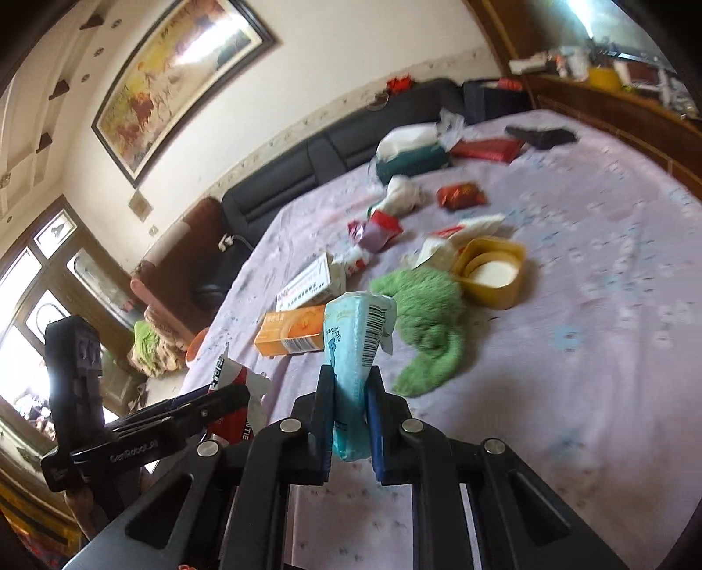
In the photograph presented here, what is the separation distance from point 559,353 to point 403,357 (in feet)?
0.457

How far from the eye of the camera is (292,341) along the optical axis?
0.302 m

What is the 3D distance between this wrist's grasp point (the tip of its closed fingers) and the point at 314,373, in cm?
16.1

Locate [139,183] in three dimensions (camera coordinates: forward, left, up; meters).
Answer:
(1.860, 2.035, 1.190)

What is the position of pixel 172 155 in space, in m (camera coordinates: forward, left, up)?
(1.674, 1.478, 1.258)

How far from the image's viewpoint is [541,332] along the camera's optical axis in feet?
0.586

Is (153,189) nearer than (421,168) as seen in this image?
No

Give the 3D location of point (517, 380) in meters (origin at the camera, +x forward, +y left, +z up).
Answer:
(0.168, -0.128, -0.057)

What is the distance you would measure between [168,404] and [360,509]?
178mm

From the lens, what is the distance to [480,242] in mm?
248

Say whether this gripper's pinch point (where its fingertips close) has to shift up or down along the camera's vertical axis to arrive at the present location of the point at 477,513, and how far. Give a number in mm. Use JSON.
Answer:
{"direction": "down", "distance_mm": 18}

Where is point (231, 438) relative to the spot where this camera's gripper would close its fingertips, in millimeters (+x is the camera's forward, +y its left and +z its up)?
(31, 82, -58)

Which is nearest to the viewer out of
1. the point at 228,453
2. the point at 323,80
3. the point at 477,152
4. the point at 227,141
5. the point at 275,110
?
the point at 228,453

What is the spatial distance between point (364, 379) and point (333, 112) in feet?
5.992

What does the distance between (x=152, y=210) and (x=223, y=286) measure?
1564 mm

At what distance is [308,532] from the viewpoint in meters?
0.157

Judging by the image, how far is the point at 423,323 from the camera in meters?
0.197

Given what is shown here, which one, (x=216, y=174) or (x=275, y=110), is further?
(x=216, y=174)

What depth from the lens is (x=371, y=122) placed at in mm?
1256

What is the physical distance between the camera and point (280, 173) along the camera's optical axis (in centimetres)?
156.4

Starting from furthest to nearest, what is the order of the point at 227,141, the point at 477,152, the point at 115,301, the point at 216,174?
the point at 115,301 → the point at 216,174 → the point at 227,141 → the point at 477,152

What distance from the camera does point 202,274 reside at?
1739 mm

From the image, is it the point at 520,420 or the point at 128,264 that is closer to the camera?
the point at 520,420

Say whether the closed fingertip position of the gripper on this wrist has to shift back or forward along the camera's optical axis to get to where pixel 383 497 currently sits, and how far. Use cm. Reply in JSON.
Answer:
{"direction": "forward", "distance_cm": 3.0}

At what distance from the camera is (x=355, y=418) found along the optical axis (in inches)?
3.80

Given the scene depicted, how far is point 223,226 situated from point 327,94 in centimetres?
127.2

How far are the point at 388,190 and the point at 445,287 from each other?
262mm
